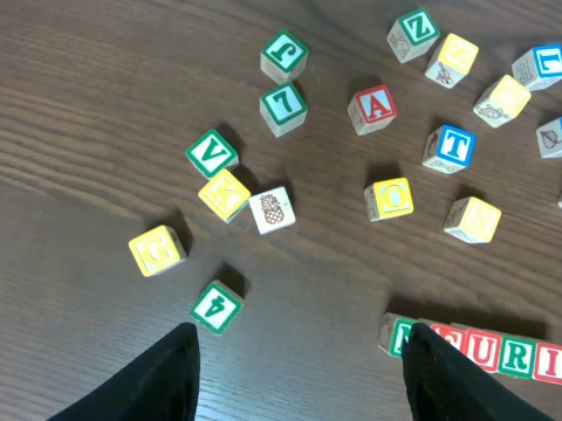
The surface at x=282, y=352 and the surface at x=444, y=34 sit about 0.333 m from each other.
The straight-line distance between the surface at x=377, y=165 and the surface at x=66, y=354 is 0.303 m.
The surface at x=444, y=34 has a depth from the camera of 0.360 m.
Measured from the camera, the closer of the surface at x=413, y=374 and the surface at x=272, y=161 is the surface at x=413, y=374.
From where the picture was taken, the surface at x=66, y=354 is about 0.308 m away.
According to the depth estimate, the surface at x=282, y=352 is 0.317 m from the camera.
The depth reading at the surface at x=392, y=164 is 0.341 m.
